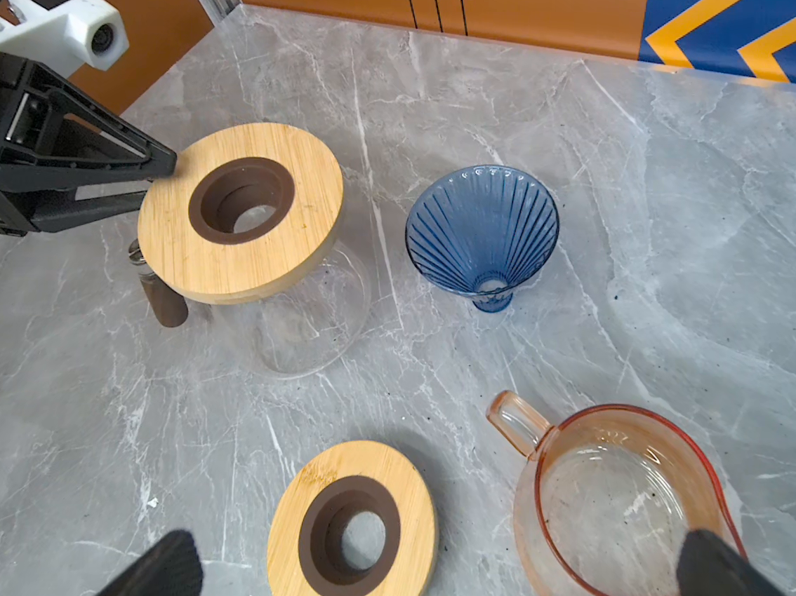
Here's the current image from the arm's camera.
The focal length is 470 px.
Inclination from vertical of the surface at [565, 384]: 90 deg
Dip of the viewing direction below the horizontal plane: 55 deg
